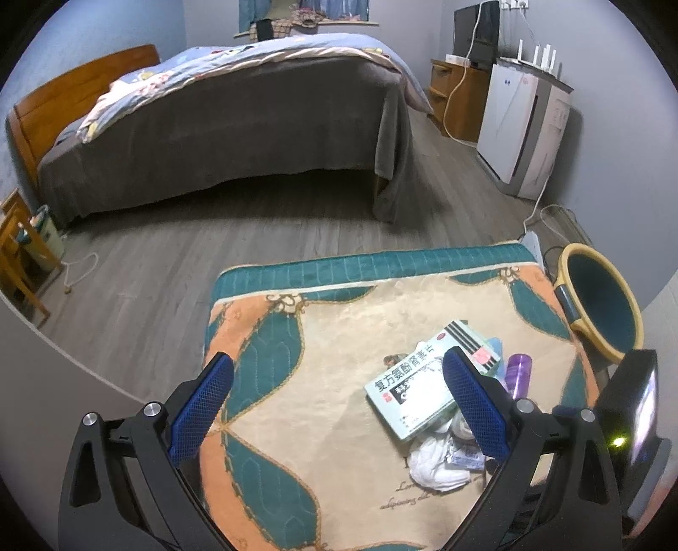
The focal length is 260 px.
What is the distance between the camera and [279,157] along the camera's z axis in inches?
27.30

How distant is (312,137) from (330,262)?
0.476 meters

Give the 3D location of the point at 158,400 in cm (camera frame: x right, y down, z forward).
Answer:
(-40.7, 27.0, 43.5)

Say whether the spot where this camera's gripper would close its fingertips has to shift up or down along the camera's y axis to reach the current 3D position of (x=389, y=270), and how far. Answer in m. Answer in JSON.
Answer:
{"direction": "up", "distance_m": 0.048}

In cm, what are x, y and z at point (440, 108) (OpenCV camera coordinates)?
(64.2, -109.7, 131.3)

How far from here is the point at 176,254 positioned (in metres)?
0.710

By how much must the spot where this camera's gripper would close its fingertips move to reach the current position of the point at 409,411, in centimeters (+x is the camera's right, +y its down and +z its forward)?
(6.4, 8.4, 7.8)

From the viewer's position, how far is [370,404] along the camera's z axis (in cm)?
24.4

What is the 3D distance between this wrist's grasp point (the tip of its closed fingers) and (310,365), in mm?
156

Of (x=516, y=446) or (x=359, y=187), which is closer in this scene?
(x=516, y=446)

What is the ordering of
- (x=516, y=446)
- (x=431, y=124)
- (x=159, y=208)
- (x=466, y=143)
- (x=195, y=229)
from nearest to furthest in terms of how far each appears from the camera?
(x=516, y=446) < (x=195, y=229) < (x=159, y=208) < (x=466, y=143) < (x=431, y=124)

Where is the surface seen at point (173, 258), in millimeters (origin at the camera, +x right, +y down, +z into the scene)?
(-526, -69, 703)

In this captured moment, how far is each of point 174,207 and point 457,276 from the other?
1.030 m

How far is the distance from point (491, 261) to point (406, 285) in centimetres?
14.9

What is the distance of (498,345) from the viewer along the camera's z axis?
0.815 feet

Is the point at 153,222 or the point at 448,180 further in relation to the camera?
the point at 448,180

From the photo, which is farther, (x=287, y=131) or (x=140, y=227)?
(x=140, y=227)

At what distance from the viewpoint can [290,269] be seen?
343 mm

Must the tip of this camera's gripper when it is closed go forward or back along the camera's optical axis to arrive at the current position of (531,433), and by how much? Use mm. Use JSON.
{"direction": "back", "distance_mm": 82}

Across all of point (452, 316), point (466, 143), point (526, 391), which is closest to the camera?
point (526, 391)

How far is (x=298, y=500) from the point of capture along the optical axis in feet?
0.581

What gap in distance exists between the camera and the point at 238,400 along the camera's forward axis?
0.241 meters

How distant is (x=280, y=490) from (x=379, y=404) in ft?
0.430

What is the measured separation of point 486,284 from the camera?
12.95 inches

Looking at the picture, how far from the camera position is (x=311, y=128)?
623mm

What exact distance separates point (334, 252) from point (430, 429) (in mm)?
550

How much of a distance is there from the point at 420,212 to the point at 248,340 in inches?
28.26
